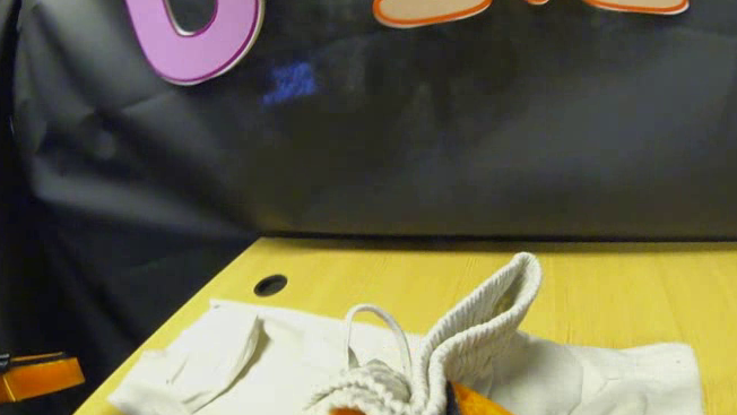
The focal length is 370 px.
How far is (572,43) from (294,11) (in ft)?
0.855

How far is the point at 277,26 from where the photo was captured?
0.328 m

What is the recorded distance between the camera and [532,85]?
0.922ft

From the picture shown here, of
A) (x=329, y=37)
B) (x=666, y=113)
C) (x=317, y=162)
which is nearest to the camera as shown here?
(x=666, y=113)

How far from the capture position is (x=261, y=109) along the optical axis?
407 mm

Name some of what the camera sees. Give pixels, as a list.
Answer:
- trousers [582, 400]
- thin drawstring [371, 320]

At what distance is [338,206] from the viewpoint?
0.465 meters

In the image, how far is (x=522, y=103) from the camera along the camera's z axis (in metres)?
0.297

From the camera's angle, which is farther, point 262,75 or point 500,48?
point 262,75

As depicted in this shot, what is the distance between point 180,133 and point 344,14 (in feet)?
1.055

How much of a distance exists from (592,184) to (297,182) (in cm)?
35.1

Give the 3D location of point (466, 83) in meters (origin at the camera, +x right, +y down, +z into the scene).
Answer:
(0.086, -0.131, 0.306)

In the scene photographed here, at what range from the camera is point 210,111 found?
0.435 m

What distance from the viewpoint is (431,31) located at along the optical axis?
0.283 metres

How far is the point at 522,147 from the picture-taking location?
32.7 centimetres

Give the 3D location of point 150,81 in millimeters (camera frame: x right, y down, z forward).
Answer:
(-323, -216, 434)

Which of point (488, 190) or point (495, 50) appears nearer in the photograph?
point (495, 50)

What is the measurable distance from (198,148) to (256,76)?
0.574 ft
